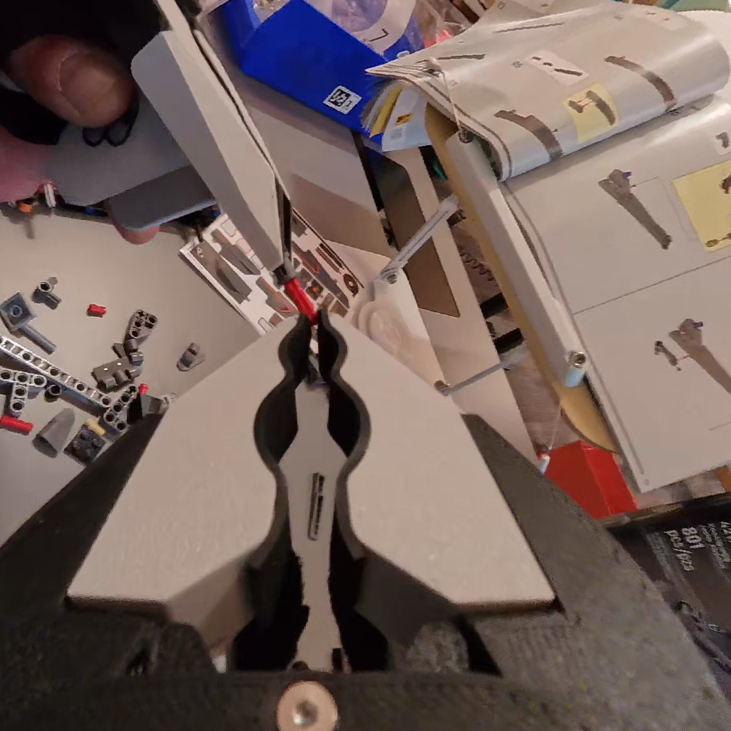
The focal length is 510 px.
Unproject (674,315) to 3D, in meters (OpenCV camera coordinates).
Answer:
(0.218, -0.037, 0.390)

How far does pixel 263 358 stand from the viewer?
10.8cm

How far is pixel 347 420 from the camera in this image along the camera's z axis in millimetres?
103

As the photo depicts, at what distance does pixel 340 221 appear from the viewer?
22.43 inches

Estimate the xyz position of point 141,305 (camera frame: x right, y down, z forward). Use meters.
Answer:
(-0.156, -0.042, 0.334)

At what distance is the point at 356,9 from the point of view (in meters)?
0.539

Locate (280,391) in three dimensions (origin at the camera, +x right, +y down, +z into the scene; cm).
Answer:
(-1.8, 0.5, 9.9)

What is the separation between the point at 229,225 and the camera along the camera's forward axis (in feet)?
1.401

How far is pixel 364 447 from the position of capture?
88 mm

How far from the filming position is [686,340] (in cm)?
38.8

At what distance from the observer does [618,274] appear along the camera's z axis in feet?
1.280

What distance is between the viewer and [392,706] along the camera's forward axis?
0.051m

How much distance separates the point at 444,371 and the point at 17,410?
17.35 inches
